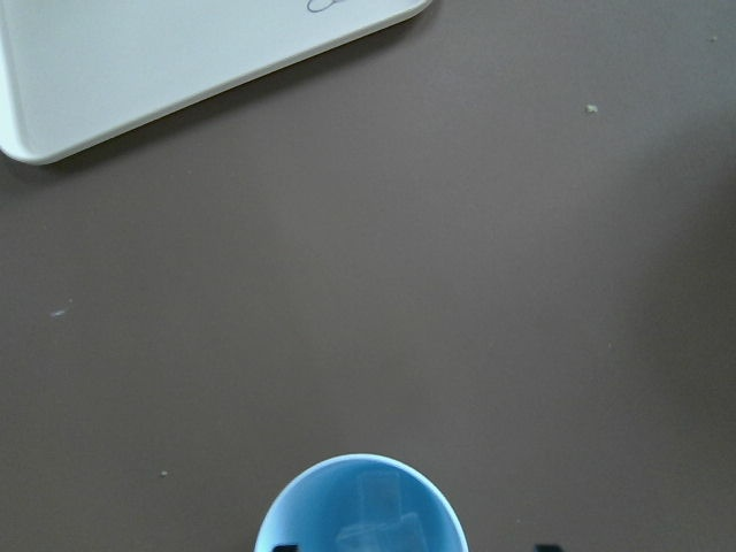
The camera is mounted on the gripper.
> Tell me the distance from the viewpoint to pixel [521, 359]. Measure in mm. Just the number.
282
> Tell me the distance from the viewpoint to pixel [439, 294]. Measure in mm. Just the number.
296
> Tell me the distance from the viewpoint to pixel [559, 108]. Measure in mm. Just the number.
314
